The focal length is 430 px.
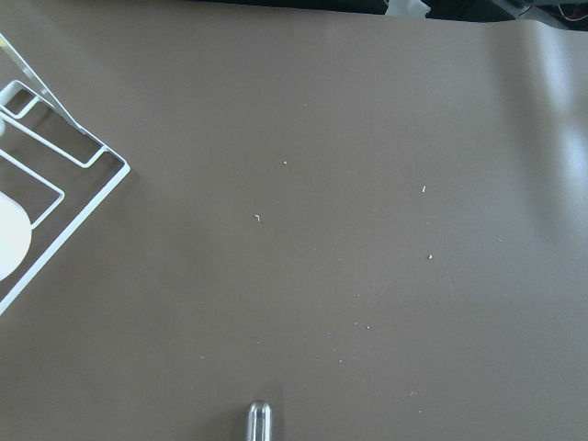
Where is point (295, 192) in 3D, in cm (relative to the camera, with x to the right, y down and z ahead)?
(0.1, -3.0, 42.3)

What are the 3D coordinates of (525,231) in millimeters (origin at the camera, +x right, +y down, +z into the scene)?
(242, 9, 448)

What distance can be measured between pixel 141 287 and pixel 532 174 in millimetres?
419

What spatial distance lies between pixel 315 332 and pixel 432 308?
4.65 inches

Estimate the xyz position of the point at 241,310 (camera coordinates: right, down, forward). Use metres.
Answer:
(-0.049, 0.081, 0.393)

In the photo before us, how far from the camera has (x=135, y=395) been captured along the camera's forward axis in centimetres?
36.7

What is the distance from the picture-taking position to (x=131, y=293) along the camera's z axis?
38.3 cm

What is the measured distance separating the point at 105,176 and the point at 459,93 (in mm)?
380

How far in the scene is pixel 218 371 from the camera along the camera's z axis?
379 millimetres

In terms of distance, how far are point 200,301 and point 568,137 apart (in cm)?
43.8

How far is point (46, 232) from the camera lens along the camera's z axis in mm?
381

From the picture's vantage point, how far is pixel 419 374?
40.3 cm

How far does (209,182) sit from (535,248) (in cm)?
34.2

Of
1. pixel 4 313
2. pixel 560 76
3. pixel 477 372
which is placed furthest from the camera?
pixel 560 76

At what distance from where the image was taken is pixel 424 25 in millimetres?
483

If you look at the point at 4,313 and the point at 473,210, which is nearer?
the point at 4,313

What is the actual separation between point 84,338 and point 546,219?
47.0 cm

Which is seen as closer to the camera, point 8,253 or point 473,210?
point 8,253

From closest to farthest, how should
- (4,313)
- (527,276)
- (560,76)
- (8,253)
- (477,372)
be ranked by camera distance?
(8,253) < (4,313) < (477,372) < (527,276) < (560,76)

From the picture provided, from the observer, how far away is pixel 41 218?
0.380 m

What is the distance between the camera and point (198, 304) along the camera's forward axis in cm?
38.9

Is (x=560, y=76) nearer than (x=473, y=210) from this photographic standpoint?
No

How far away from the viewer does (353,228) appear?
1.389 ft
